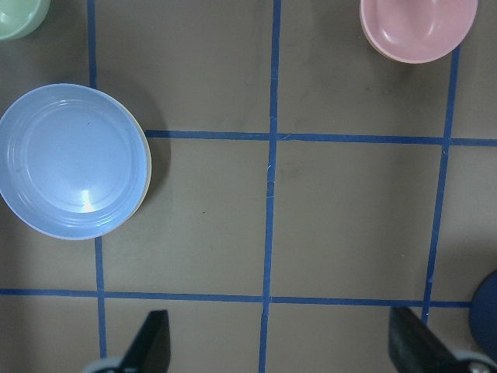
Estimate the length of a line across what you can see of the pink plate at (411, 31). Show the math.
Physical size ≈ 12.4 cm
Edge pixels: (364, 31), (467, 31)
Apparent size = 467 - 364 = 103 px
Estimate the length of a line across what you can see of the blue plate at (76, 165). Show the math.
Physical size ≈ 20.3 cm
Edge pixels: (75, 85), (75, 238)
Apparent size = 238 - 85 = 153 px
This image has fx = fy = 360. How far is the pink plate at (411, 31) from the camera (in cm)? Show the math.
Depth = focal length · physical size / apparent size = 360 · 12.4 / 103 = 43.3 cm
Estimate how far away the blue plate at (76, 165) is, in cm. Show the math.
Depth = focal length · physical size / apparent size = 360 · 20.3 / 153 = 47.8 cm
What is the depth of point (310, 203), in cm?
51.4
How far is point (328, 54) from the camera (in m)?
0.482
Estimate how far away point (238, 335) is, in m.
0.549
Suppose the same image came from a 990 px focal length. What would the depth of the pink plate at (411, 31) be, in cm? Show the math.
Depth = focal length · physical size / apparent size = 990 · 12.4 / 103 = 119.2 cm
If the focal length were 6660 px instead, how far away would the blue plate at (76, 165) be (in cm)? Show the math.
Depth = focal length · physical size / apparent size = 6660 · 20.3 / 153 = 883.6 cm
